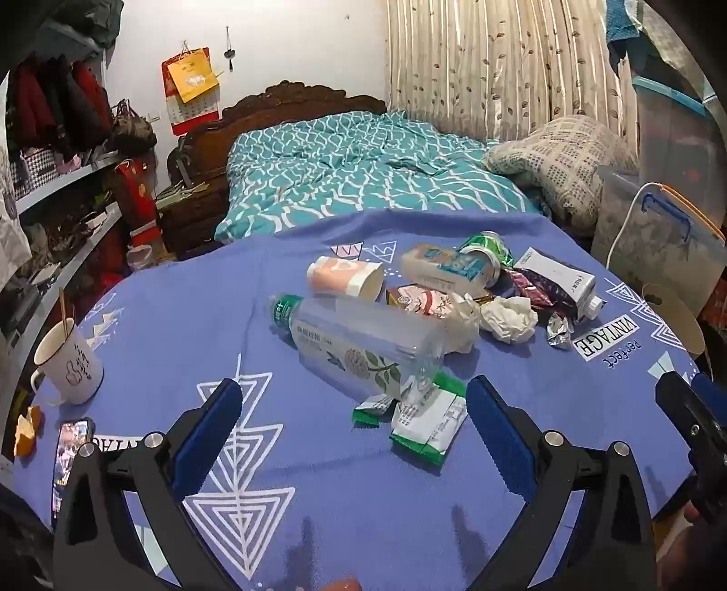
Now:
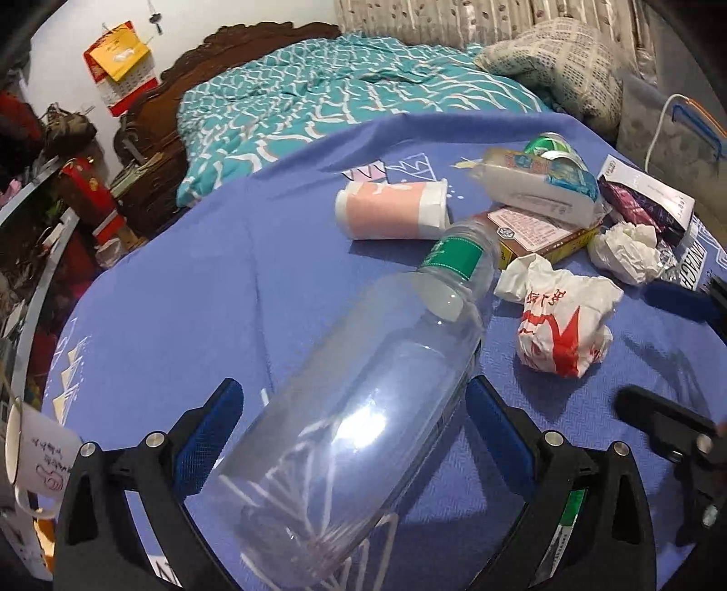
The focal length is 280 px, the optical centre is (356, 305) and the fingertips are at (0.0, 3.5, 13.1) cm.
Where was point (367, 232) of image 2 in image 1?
[321, 291]
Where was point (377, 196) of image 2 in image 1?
[333, 271]
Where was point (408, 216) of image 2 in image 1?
[342, 287]
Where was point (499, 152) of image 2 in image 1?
[420, 247]
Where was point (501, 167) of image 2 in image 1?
[410, 258]
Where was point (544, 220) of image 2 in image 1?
[439, 293]
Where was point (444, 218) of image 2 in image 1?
[359, 291]
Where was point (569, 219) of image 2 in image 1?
[455, 293]
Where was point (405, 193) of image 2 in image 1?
[347, 272]
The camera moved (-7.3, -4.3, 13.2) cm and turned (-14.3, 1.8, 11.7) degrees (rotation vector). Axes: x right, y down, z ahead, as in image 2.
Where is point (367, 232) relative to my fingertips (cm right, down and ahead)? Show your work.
In image 1: (321, 291)
Lens distortion: small
Corrected for the turn = (321, 291) rotated by (14.3, -1.8, -11.7) degrees = (301, 228)
Shift in x = 301 − 367 = -66 px
Pixels from centre = 301 − 356 = -55 px
Depth = (focal length × move right − pixels from centre × move ahead) ÷ shift = (280 × (-7.3) − (-55) × 13.2) ÷ (-66) = (-2044 − (-726)) ÷ (-66) = -1318 ÷ (-66) = 20.0 cm
Right of the camera = (x − centre x) × depth ÷ focal length = (367 − 356) × 20.0 ÷ 280 = 0.8 cm
Down from the camera = (y − centre y) × depth ÷ focal length = (232 − 305) × 20.0 ÷ 280 = -5.2 cm
From the fingertips = (right, down, depth) − fingertips = (0.8, -5.2, 20.0) − (0.0, 3.5, 13.1) = (0.8, -8.7, 6.9) cm
Would the fingertips close on that exact spot? no
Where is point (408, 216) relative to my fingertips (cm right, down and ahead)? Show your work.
In image 1: (342, 287)
Lens distortion: small
Corrected for the turn = (342, 287) rotated by (14.3, -1.8, -11.7) degrees = (321, 219)
Shift in x = 321 − 408 = -87 px
Pixels from centre = 321 − 356 = -35 px
Depth = (focal length × move right − pixels from centre × move ahead) ÷ shift = (280 × (-7.3) − (-35) × 13.2) ÷ (-87) = (-2044 − (-462)) ÷ (-87) = -1582 ÷ (-87) = 18.2 cm
Right of the camera ≈ 3.6 cm
Down from the camera ≈ -6.1 cm
From the fingertips = (right, down, depth) − fingertips = (3.6, -6.1, 18.2) − (0.0, 3.5, 13.1) = (3.6, -9.6, 5.1) cm
Would the fingertips close on that exact spot? no
